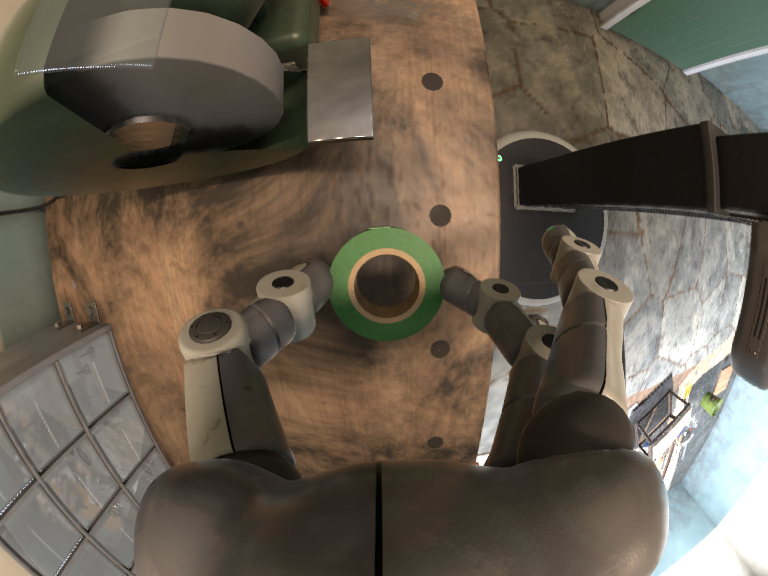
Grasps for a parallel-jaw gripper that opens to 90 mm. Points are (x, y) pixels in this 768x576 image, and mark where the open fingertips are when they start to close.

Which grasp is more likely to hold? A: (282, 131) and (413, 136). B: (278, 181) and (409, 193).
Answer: A

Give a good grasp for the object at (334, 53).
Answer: [[300, 110], [393, 104]]

